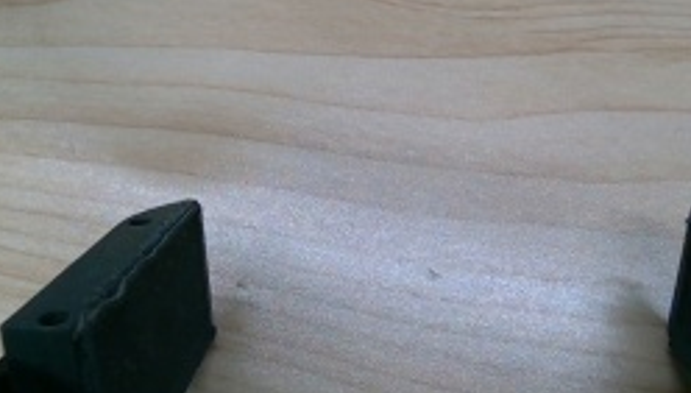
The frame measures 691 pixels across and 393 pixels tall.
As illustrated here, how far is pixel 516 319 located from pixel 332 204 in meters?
0.04

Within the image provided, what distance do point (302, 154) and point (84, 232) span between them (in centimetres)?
4.2

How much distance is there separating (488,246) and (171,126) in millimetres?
67

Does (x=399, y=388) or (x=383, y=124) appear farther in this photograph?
(x=383, y=124)

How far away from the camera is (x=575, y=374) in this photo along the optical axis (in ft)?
0.31

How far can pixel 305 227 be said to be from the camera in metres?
0.11

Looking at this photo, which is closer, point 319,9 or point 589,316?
point 589,316

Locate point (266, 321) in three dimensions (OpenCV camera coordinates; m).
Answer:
(-0.013, 0.021, 0.103)

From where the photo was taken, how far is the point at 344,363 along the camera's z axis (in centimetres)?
9.8

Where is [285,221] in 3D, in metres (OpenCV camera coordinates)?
(-0.011, 0.005, 0.112)

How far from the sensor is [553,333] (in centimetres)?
9.8

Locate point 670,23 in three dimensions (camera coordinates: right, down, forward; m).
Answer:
(0.072, -0.038, 0.130)

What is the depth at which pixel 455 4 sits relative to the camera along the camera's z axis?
0.448 feet

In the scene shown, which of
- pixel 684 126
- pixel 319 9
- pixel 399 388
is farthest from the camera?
pixel 319 9

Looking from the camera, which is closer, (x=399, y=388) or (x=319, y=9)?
(x=399, y=388)

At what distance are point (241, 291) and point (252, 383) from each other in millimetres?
16

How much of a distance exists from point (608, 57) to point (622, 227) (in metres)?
0.04

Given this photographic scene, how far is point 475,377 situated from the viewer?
0.10 m

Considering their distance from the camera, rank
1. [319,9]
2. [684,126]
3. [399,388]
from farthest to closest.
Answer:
[319,9] → [684,126] → [399,388]

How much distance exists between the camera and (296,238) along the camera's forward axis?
110mm

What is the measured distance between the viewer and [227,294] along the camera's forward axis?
0.348ft

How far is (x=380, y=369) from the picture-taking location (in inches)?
3.84

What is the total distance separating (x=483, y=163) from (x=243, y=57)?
56mm
